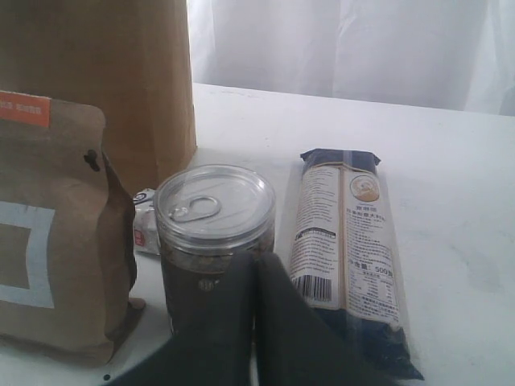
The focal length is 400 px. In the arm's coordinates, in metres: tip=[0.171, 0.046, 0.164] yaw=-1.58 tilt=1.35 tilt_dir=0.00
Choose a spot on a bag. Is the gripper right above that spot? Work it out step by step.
Bag: pixel (105, 72)
Spot straight below the gripper: below the picture
Offset right in the picture: about -0.123 m
Offset up in the picture: about 0.241 m
Picture right, in the arm's axes = (cos(yaw), sin(yaw)) = (cos(-1.58), sin(-1.58)) = (-0.009, -1.000)
Picture up, in the arm's axes = (-sin(yaw), cos(yaw)) = (1.000, -0.009)
Move = offset right * picture right + offset up * picture up = -0.123 * (-0.009, -1.000) + 0.241 * (1.000, -0.009) = (0.242, 0.121) m
Goal = tip + move = (0.171, 0.046) + (0.242, 0.121) = (0.413, 0.167) m
Length of the move = sqrt(0.242^2 + 0.121^2) = 0.271 m
Lined up (within 0.02 m)? 0.271 >= 0.02, so no
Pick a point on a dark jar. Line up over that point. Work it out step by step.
Dark jar: pixel (213, 218)
Spot straight below the gripper: below the picture
Offset right in the picture: about -0.027 m
Offset up in the picture: about 0.111 m
Picture right, in the arm's axes = (cos(yaw), sin(yaw)) = (cos(-1.58), sin(-1.58)) = (-0.009, -1.000)
Picture up, in the arm's axes = (-sin(yaw), cos(yaw)) = (1.000, -0.009)
Move = offset right * picture right + offset up * picture up = -0.027 * (-0.009, -1.000) + 0.111 * (1.000, -0.009) = (0.111, 0.026) m
Goal = tip + move = (0.171, 0.046) + (0.111, 0.026) = (0.282, 0.072) m
Length of the move = sqrt(0.111^2 + 0.026^2) = 0.114 m
Lined up to begin with (within 0.02 m)? 0.114 >= 0.02, so no
